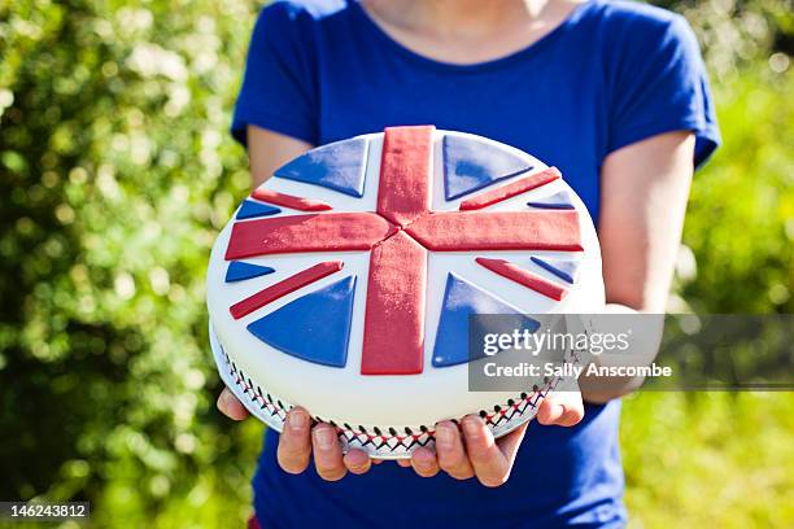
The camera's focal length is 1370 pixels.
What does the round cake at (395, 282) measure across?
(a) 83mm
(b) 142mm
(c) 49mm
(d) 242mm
d
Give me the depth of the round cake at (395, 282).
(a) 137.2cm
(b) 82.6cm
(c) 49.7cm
b
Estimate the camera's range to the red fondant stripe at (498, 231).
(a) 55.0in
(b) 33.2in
b
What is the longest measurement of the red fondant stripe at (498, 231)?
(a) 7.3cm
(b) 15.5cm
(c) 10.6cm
c
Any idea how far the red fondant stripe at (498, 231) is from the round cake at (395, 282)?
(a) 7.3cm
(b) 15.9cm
a
